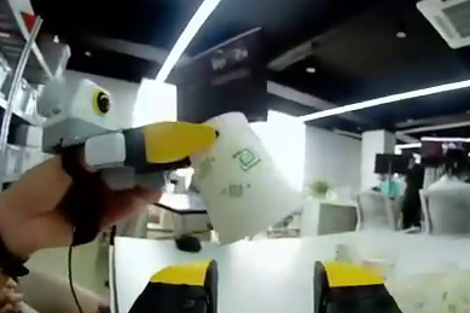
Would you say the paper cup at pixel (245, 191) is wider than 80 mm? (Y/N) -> N.
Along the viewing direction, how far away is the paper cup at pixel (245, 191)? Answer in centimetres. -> 15.7 cm.
